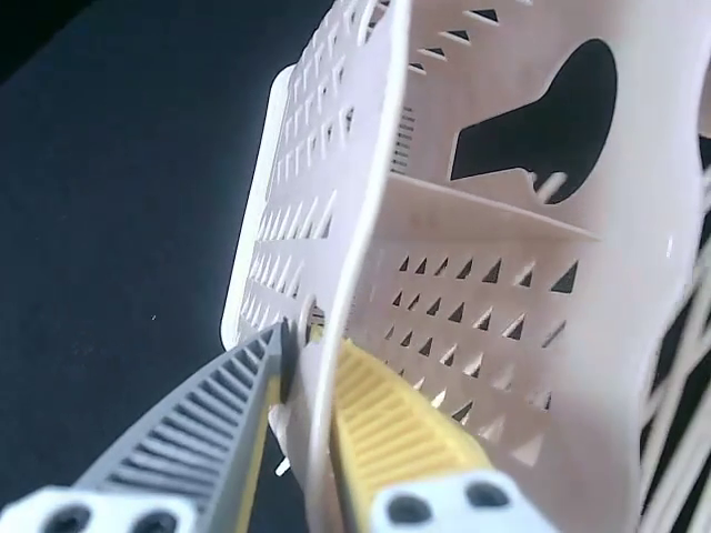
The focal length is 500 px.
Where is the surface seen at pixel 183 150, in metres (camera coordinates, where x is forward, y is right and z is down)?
(0.305, -0.096, -0.066)

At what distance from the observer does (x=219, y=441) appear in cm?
9.0

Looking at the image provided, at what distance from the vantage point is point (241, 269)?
0.914 feet

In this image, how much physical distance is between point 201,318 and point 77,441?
4.25 inches

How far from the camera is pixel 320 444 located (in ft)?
0.33

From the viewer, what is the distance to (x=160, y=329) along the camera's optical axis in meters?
0.30

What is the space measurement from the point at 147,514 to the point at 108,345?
26.1 centimetres

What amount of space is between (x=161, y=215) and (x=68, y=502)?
0.25m

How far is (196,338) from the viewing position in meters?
0.29

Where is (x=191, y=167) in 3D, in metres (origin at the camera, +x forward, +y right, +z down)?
(0.302, -0.090, -0.055)

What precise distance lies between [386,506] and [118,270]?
0.908ft

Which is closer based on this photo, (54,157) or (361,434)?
(361,434)

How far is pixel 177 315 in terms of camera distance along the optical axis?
29.4cm

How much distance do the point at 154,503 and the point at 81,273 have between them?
28.0 cm

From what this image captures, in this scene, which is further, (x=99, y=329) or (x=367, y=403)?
(x=99, y=329)

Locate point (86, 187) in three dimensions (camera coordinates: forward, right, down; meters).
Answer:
(0.321, -0.163, -0.046)

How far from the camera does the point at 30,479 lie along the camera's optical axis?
0.31 metres

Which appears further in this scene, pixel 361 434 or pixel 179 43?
pixel 179 43

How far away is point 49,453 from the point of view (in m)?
0.31

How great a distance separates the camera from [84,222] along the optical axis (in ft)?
1.05

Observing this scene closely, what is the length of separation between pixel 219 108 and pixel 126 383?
171 millimetres
